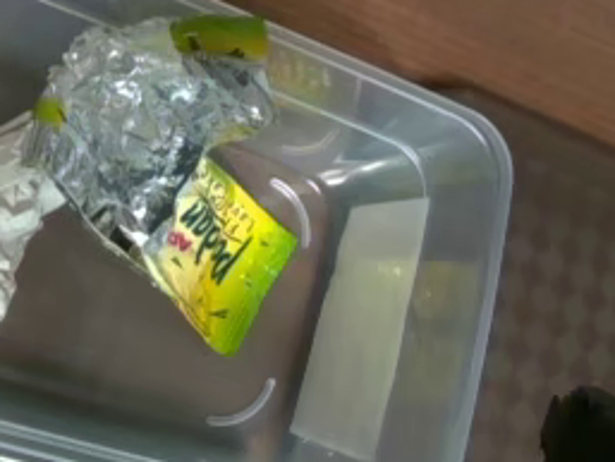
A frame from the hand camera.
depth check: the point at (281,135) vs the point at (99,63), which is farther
the point at (281,135)
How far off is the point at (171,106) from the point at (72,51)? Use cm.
approx. 3.6 centimeters
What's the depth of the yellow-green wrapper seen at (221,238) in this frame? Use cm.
approx. 29.7 centimeters
